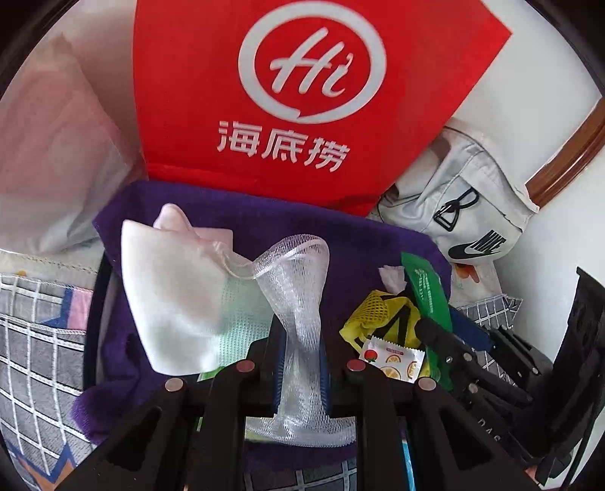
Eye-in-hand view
Prompt: Compute the depth of the surface at (217, 107) in camera coordinates. Use a full sentence.
Response: From where the picture was taken, the surface at (217, 107) is about 11.7 centimetres away.

Prompt: How much is the distance from the surface at (269, 426) to the pink pouch at pixel (181, 223)? Use a full sentence.
Response: The actual distance between the surface at (269, 426) and the pink pouch at pixel (181, 223) is close to 11.6 centimetres.

Prompt: Find the depth of the red paper bag at pixel (302, 94). Use a full sentence.
Response: The distance from the camera to the red paper bag at pixel (302, 94) is 11.4 centimetres.

Prompt: Estimate the depth separation of the small fruit-print sachet at pixel (393, 358) relative to the pink pouch at pixel (181, 223). Use a full sentence.
Response: In this image, the small fruit-print sachet at pixel (393, 358) is behind the pink pouch at pixel (181, 223) by roughly 6.4 centimetres.

Prompt: How far does the purple towel at pixel (242, 226) lie from the point of view of this shot? Use a full sentence.
Response: The purple towel at pixel (242, 226) has a depth from the camera of 19.6 centimetres.

